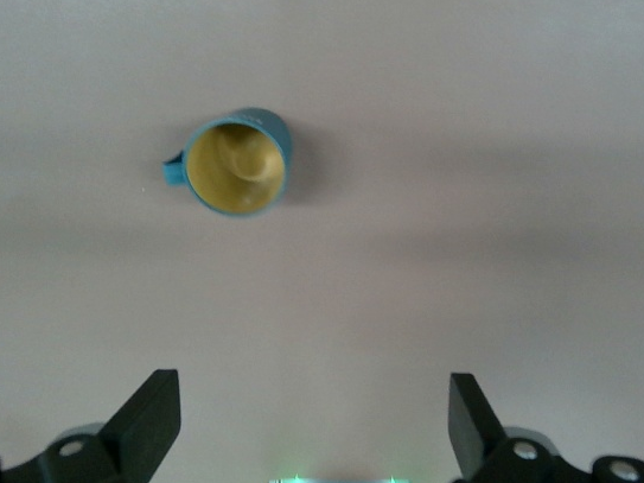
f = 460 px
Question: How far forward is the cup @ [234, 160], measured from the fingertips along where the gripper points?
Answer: Looks like 30.6 centimeters.

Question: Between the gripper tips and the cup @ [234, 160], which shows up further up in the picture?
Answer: The cup @ [234, 160] is further up in the picture.

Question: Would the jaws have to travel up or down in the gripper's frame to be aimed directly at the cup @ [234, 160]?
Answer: It's up.

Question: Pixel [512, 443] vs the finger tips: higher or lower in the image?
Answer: In the image, pixel [512, 443] appears lower than the finger tips.

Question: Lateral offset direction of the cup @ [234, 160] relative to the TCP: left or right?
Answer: That's left.

